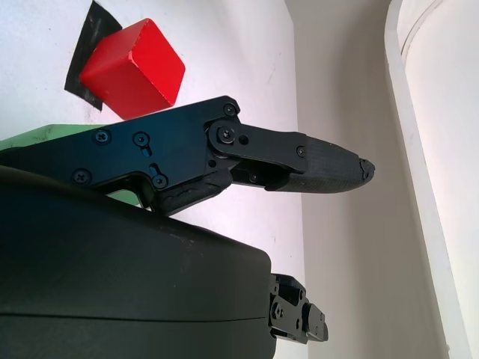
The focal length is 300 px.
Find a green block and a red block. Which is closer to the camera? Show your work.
Green block: pixel (45, 133), depth: about 13.1 cm
Red block: pixel (133, 68), depth: about 18.9 cm
Comparison: 13.1 < 18.9
Closer to the camera: green block
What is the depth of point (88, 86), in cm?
20.9
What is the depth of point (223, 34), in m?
0.443
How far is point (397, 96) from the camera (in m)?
0.749
